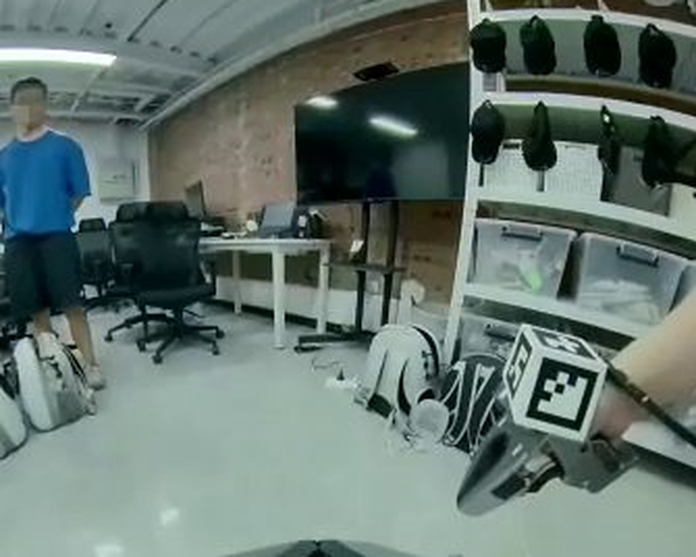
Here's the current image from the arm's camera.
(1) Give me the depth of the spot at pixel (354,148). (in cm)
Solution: 197 centimetres
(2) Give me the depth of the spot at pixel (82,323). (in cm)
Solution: 139 centimetres
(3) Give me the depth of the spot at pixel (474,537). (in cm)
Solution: 69 centimetres
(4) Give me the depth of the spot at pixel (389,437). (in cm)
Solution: 120 centimetres
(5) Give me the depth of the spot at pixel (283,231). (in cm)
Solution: 244 centimetres
